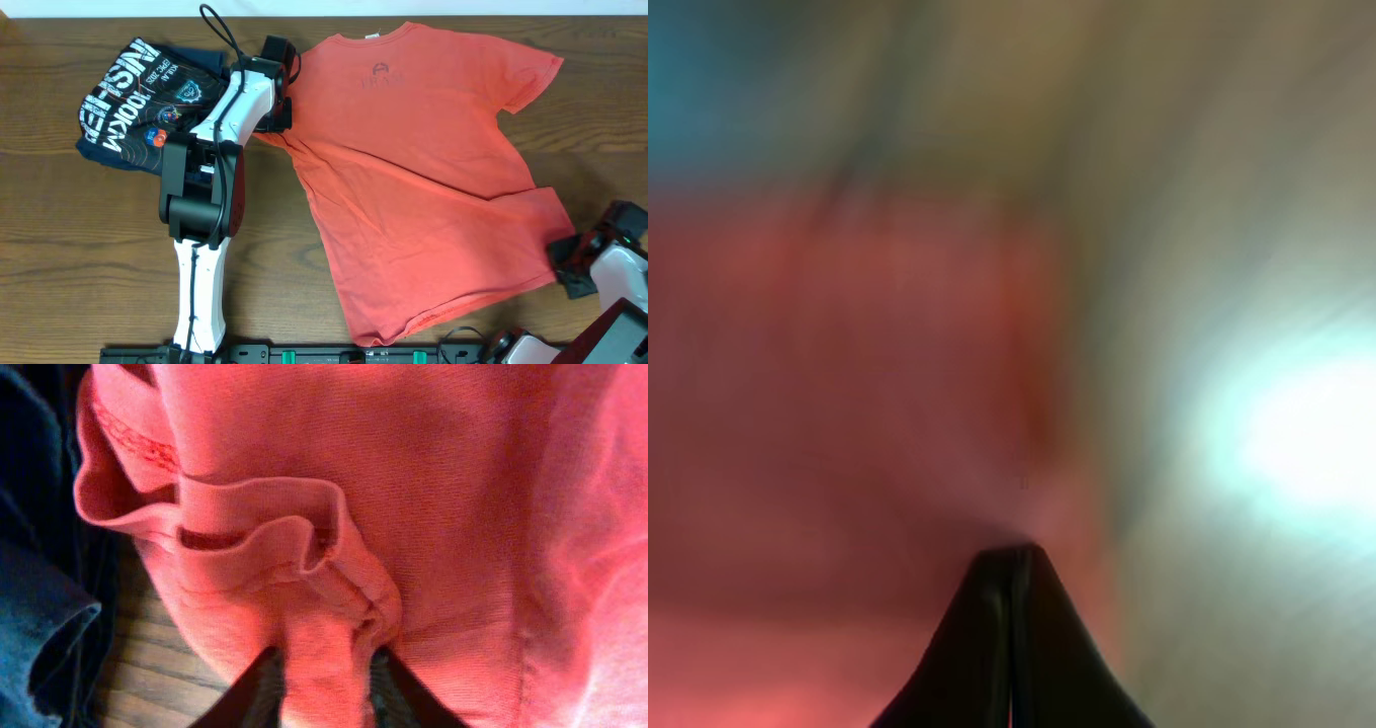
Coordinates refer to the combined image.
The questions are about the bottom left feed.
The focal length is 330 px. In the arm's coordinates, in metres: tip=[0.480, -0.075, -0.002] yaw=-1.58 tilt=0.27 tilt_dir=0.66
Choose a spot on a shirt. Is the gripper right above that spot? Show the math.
Shirt: at (426, 496)
Going straight down, the gripper lands at: (323, 662)
Error right in the image ~ 0.025 m
Error up in the image ~ 0.048 m
Image right, in the arm's axes = (cos(yaw), sin(yaw)) = (cos(-1.58), sin(-1.58)) = (-0.009, -1.000)
Image up, in the arm's axes = (-sin(yaw), cos(yaw)) = (1.000, -0.009)
Move = error right * image right + error up * image up = 0.025 * (-0.009, -1.000) + 0.048 * (1.000, -0.009) = (0.048, -0.025) m
Target = tip + move = (0.480, -0.075) + (0.048, -0.025) = (0.528, -0.100) m
Length of the move = sqrt(0.048**2 + (-0.025)**2) = 0.054 m
Lined up (within 0.02 m)? 0.054 >= 0.02, so no
